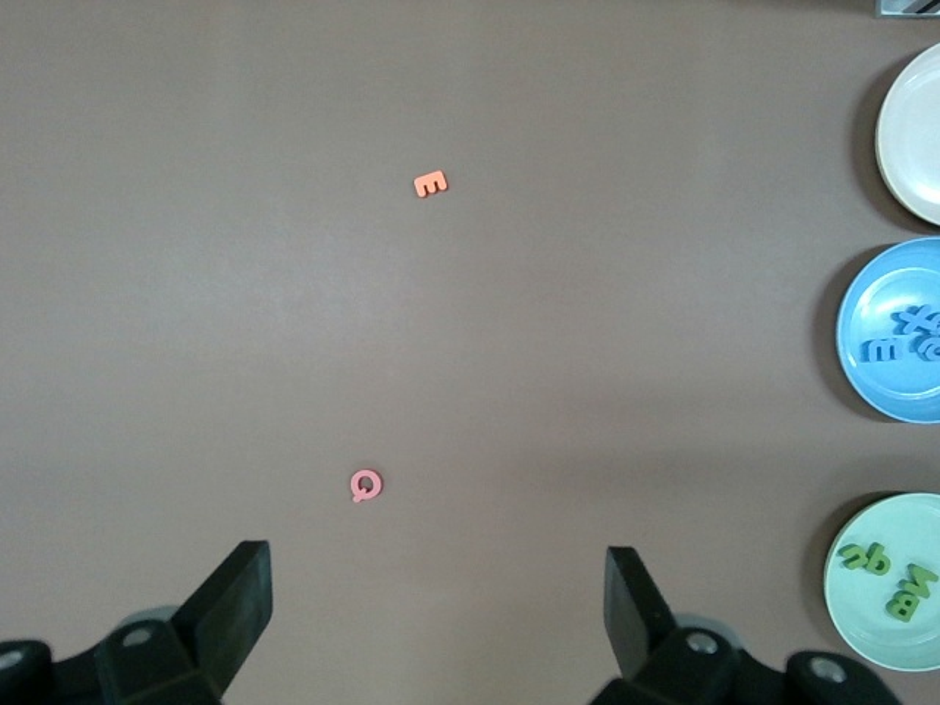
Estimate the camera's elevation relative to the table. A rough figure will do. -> 0.62 meters
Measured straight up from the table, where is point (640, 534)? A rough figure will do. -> 0.00 meters
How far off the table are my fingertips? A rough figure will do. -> 0.46 meters
